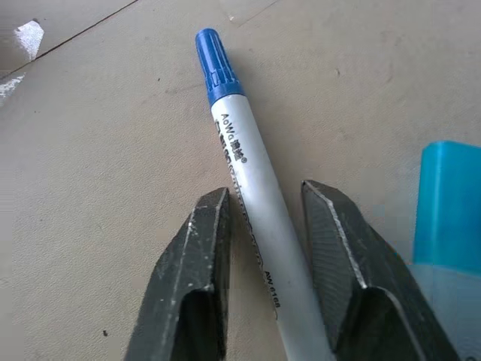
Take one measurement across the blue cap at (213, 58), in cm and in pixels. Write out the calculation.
Actual size ≈ 2.9 cm
Edge pixels: (203, 29), (226, 95)
Size in pixels = √((226 - 203)² + (95 - 29)²) = 70 px
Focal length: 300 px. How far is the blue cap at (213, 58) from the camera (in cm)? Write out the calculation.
Distance from the camera = focal length · actual size / size in pixels = 300 · 2.9 / 70 = 12.4 cm
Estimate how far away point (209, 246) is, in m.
0.070
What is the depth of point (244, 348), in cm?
8.4
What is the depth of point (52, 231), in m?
0.101
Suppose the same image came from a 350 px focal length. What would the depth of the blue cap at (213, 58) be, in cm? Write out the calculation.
Distance from the camera = focal length · actual size / size in pixels = 350 · 2.9 / 70 = 14.5 cm
